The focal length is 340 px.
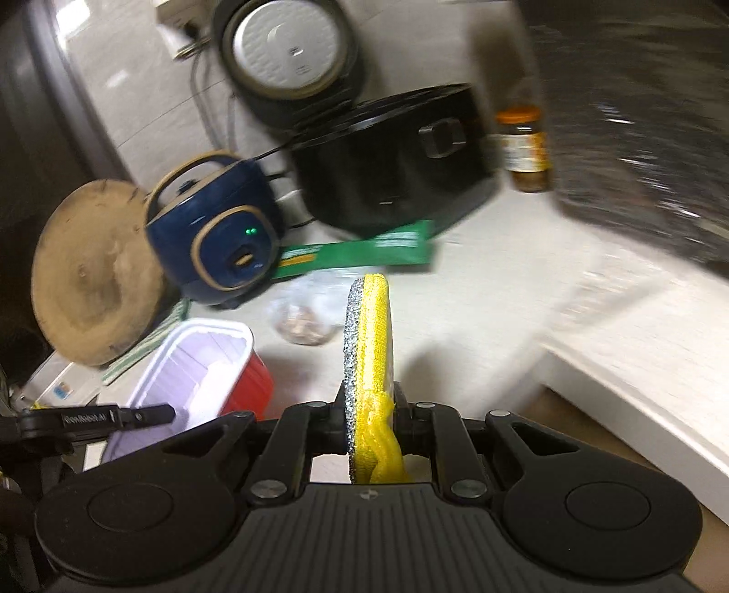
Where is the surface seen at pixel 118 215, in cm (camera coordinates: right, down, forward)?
(-45.0, -16.7, 47.3)

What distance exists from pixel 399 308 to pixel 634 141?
0.930ft

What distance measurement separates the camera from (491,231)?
15.14 inches

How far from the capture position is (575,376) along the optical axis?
0.734 ft

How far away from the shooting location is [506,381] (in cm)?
24.3

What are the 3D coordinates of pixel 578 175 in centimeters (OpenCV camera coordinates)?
(21.4, -13.5, 28.0)

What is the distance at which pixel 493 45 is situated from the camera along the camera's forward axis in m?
0.389

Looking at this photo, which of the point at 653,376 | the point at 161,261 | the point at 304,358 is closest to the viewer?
the point at 653,376

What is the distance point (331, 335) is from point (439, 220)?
195mm

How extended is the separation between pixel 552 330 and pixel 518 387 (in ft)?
0.177

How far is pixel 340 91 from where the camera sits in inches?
21.25

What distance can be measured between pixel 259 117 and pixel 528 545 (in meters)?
0.620

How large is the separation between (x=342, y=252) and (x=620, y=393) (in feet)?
1.055

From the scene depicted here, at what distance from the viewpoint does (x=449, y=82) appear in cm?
48.5

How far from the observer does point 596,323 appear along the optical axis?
0.228 m

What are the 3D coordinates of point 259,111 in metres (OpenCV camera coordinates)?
(-0.188, -0.335, 0.490)

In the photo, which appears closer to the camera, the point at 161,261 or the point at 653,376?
the point at 653,376

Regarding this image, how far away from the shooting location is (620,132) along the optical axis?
0.205 metres

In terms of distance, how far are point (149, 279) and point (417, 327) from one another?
0.489m

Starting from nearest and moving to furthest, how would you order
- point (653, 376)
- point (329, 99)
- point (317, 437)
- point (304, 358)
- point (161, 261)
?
point (317, 437) < point (653, 376) < point (304, 358) < point (161, 261) < point (329, 99)

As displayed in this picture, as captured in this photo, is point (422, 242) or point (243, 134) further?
point (243, 134)

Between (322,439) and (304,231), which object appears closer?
(322,439)

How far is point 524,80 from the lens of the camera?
0.408 m
